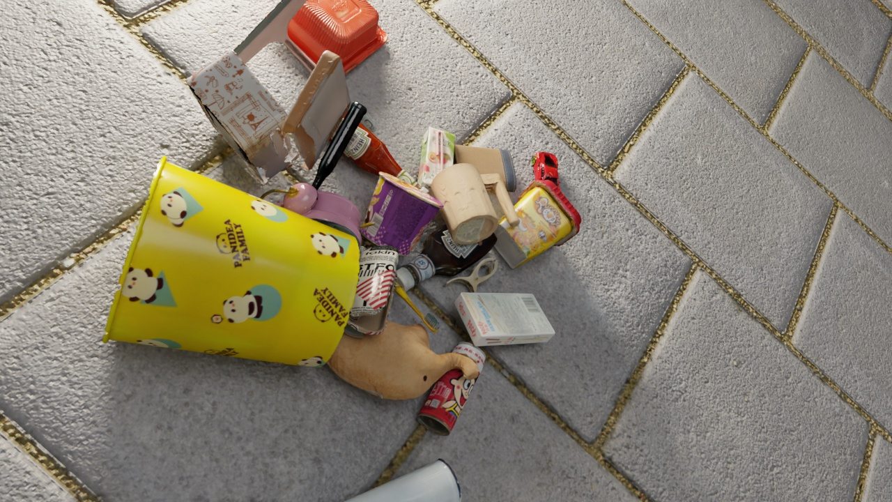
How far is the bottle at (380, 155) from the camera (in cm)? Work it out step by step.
Edges: (363, 117), (415, 185)
Actual size across the view ≈ 14.1 cm
Size in the image = sqrt((415 - 363)^2 + (185 - 117)^2) = 86 px
Focal length ≈ 640 px
Depth = focal length * actual size / size in the image = 640 * 14.1 / 86 = 104.9 cm
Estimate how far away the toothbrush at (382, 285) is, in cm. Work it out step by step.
Edges: (362, 250), (436, 331)
Actual size across the view ≈ 16.5 cm
Size in the image = sqrt((436 - 362)^2 + (331 - 250)^2) = 110 px
Depth = focal length * actual size / size in the image = 640 * 16.5 / 110 = 96.0 cm
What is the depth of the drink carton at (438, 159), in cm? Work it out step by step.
Edges: (435, 128), (427, 191)
Actual size across the view ≈ 11.0 cm
Size in the image = sqrt((435 - 427)^2 + (191 - 128)^2) = 64 px
Depth = focal length * actual size / size in the image = 640 * 11.0 / 64 = 110.0 cm
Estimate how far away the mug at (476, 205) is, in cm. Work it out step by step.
Edges: (454, 164), (486, 238)
Actual size across the view ≈ 13.0 cm
Size in the image = sqrt((486 - 454)^2 + (238 - 164)^2) = 81 px
Depth = focal length * actual size / size in the image = 640 * 13.0 / 81 = 102.7 cm
